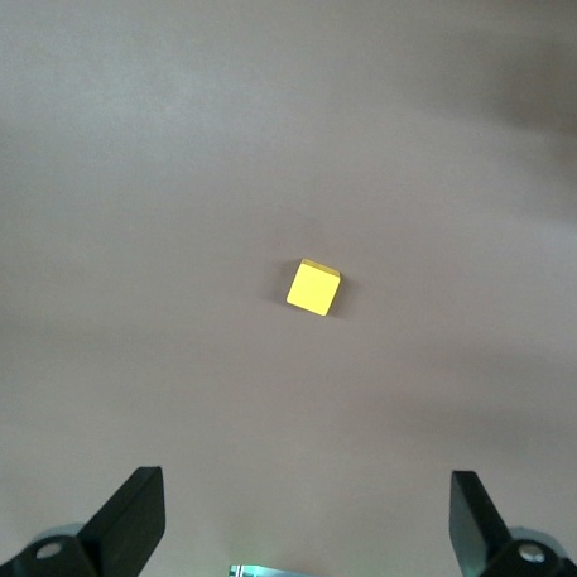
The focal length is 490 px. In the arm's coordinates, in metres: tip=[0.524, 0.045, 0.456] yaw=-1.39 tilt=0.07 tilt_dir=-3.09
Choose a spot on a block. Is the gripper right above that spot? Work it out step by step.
Block: at (313, 287)
Spot straight below the gripper: (334, 291)
Error right in the image ≈ -0.024 m
Error up in the image ≈ 0.004 m
Image right, in the arm's axes = (cos(yaw), sin(yaw)) = (cos(-1.39), sin(-1.39)) = (0.180, -0.984)
Image up, in the arm's axes = (-sin(yaw), cos(yaw)) = (0.984, 0.180)
Move = error right · image right + error up · image up = -0.024 · (0.180, -0.984) + 0.004 · (0.984, 0.180) = (0.000, 0.024) m
New position = tip + move = (0.524, 0.045) + (0.000, 0.024) = (0.524, 0.069) m
Distance to move = √(0.000² + 0.024²) = 0.024 m
Lined up (within 0.02 m)? 0.024 ≥ 0.02, so no
